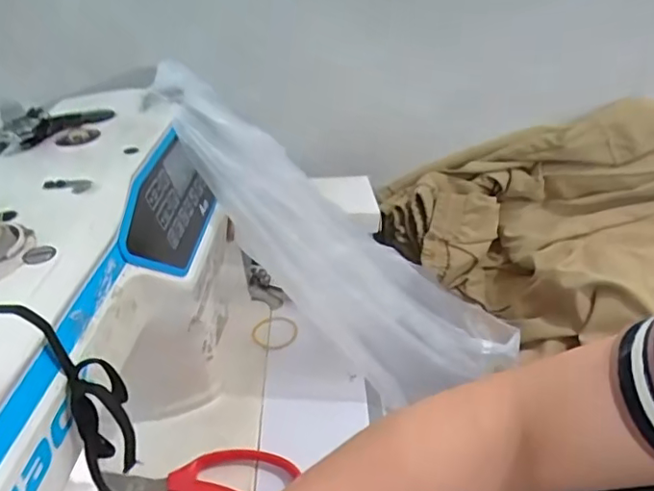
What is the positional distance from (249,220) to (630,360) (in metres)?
0.251

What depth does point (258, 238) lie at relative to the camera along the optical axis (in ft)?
1.318

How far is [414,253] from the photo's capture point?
70.6cm

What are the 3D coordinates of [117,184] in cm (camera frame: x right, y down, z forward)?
(-11.1, -3.2, 29.3)

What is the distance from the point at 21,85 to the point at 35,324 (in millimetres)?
501

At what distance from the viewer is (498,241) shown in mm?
735

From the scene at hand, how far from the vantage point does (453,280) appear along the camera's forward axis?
714mm

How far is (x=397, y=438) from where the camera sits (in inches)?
11.46

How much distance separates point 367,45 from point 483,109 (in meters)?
0.216

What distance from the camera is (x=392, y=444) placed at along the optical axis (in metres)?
0.290

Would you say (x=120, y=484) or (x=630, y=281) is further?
(x=630, y=281)

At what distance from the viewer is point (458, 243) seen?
711mm

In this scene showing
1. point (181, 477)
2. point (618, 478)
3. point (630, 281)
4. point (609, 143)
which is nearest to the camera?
point (618, 478)

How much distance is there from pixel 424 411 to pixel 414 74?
19.55 inches

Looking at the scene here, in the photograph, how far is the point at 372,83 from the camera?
2.445 ft

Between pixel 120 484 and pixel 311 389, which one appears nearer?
pixel 120 484

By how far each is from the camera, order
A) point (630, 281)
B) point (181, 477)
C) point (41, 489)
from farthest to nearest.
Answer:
point (630, 281) > point (181, 477) > point (41, 489)

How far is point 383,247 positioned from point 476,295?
0.895 feet

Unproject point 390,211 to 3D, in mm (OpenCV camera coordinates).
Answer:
(82, -44, 712)

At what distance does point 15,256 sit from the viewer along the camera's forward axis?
0.235 meters

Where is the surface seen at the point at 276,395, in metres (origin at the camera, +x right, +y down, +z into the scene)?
(-0.041, 0.121, 0.446)

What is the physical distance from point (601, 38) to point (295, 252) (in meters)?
0.413
